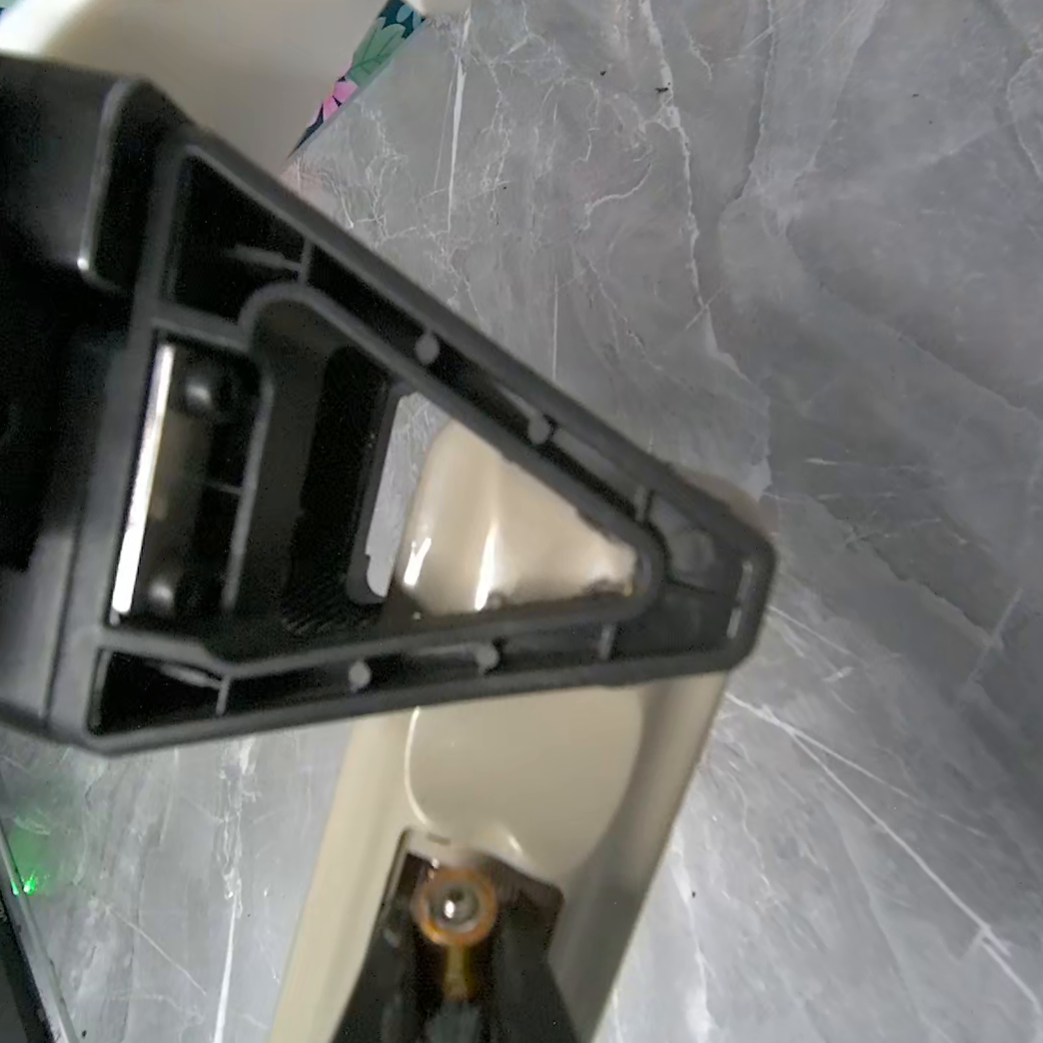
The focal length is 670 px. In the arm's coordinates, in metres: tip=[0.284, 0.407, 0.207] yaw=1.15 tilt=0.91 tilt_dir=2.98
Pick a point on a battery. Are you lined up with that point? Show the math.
Battery: at (451, 954)
Where the gripper would land if it went straight down: (448, 940)
Gap right in the image ≈ 0.004 m
Gap up in the image ≈ -0.001 m
Image right, in the arm's axes = (cos(yaw), sin(yaw)) = (cos(1.15), sin(1.15)) = (0.408, 0.913)
Image up, in the arm's axes = (-sin(yaw), cos(yaw)) = (-0.913, 0.408)
Move = gap right · image right + gap up · image up = 0.004 · (0.408, 0.913) + (-0.001) · (-0.913, 0.408) = (0.003, 0.003) m
Target = tip + move = (0.284, 0.407) + (0.003, 0.003) = (0.287, 0.410) m
Distance to move = √(0.003² + 0.003²) = 0.004 m
Lined up (within 0.02 m)? 0.004 < 0.02, so yes
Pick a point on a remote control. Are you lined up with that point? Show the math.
Remote control: at (540, 779)
Where the gripper would land if it went straight down: (448, 940)
Gap right in the image ≈ 0.016 m
Gap up in the image ≈ 0.019 m
Image right, in the arm's axes = (cos(yaw), sin(yaw)) = (cos(1.15), sin(1.15)) = (0.408, 0.913)
Image up, in the arm's axes = (-sin(yaw), cos(yaw)) = (-0.913, 0.408)
Move = gap right · image right + gap up · image up = 0.016 · (0.408, 0.913) + 0.019 · (-0.913, 0.408) = (-0.011, 0.022) m
Target = tip + move = (0.284, 0.407) + (-0.011, 0.022) = (0.273, 0.429) m
Distance to move = √((-0.011)² + 0.022²) = 0.025 m
Lined up (within 0.02 m)? 0.025 ≥ 0.02, so no
